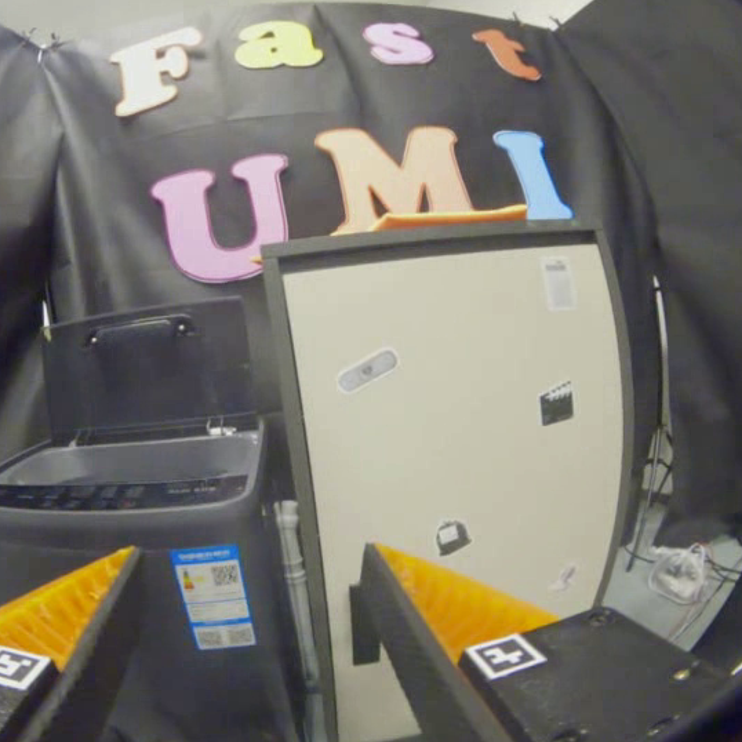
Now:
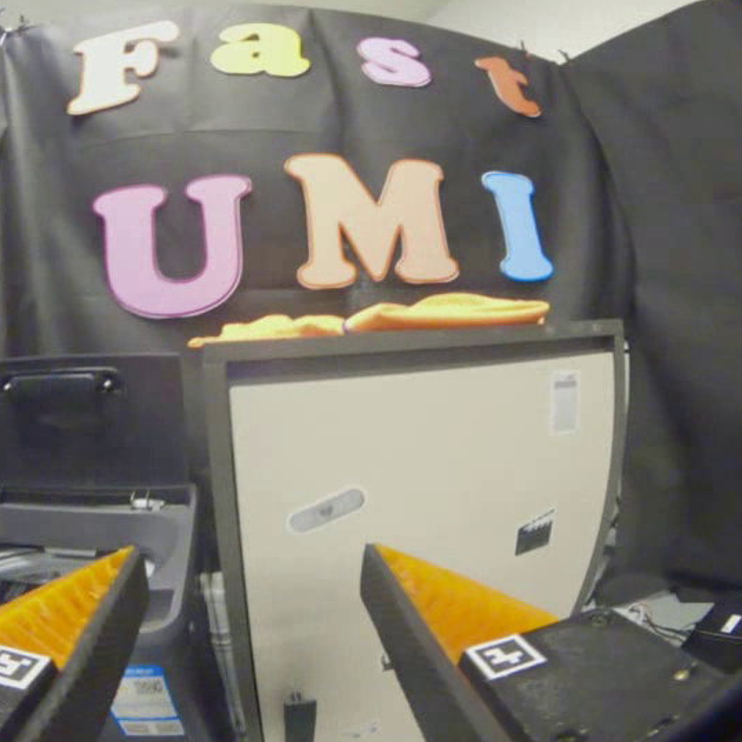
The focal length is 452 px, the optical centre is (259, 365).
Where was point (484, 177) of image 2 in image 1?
[495, 136]
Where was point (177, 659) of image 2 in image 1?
[252, 544]
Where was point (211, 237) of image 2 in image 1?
[258, 209]
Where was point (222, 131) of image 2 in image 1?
[256, 118]
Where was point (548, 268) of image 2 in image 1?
[567, 212]
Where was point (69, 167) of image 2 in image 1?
[125, 161]
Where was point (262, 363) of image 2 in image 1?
[306, 256]
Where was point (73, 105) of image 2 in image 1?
[120, 108]
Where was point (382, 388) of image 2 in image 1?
[399, 271]
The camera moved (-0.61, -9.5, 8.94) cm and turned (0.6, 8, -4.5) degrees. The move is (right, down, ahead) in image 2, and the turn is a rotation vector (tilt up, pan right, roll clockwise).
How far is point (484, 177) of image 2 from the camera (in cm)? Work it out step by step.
Same point in image 1: (495, 136)
Lens distortion: too large to triangulate
Estimated depth ≈ 79.9 cm
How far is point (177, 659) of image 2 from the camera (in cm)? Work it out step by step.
Same point in image 1: (252, 544)
Lens distortion: too large to triangulate
Estimated depth ≈ 29.0 cm
